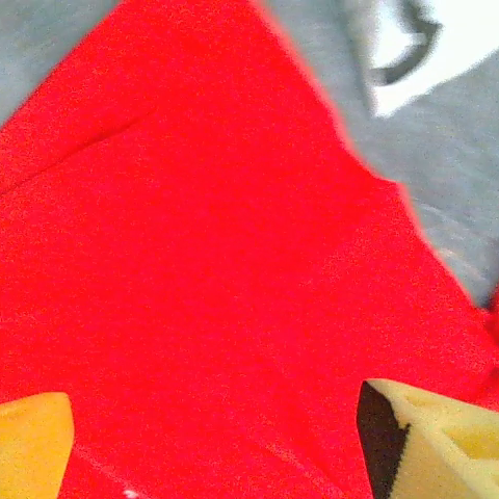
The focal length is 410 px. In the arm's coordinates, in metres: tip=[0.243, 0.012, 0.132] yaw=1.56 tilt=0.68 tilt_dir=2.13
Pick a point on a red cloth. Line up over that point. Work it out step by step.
Red cloth: at (167, 248)
Spot straight below the gripper: (72, 303)
Gap right in the image: about 0.051 m
Gap up in the image: about 0.023 m
Image right, in the arm's axes = (cos(yaw), sin(yaw)) = (cos(1.56), sin(1.56)) = (0.011, 1.000)
Image up, in the arm's axes = (-sin(yaw), cos(yaw)) = (-1.000, 0.011)
Move = gap right * image right + gap up * image up = 0.051 * (0.011, 1.000) + 0.023 * (-1.000, 0.011) = (-0.022, 0.051) m
Target = tip + move = (0.243, 0.012) + (-0.022, 0.051) = (0.221, 0.063) m
Distance to move = sqrt((-0.022)^2 + 0.051^2) = 0.056 m
Lined up to begin with (within 0.02 m)? 0.056 >= 0.02, so no
